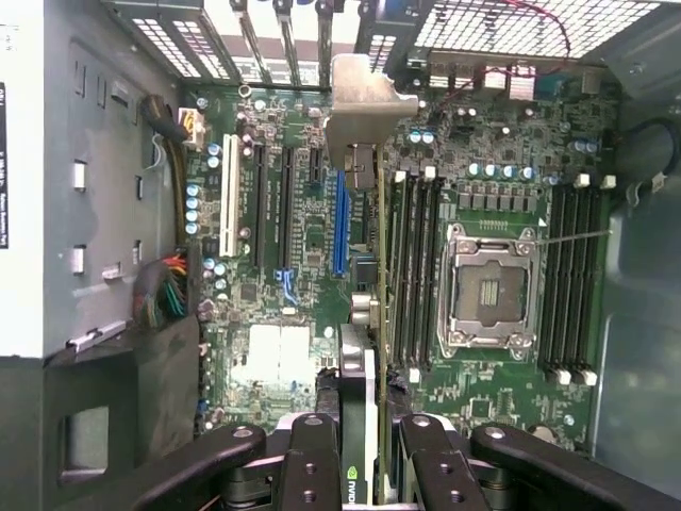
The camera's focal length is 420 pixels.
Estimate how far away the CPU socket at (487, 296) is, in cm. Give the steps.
Real size ~ 8.3 cm
Edge pixels: (484, 347), (491, 239)
Size in pixels = sqrt((491 - 484)**2 + (347 - 239)**2) = 108 px
Distance from the camera = focal length * real size / size in pixels = 420 * 8.3 / 108 = 32.3 cm
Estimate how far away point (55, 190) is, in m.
0.173
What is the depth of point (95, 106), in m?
0.199
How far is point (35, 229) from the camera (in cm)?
16.5
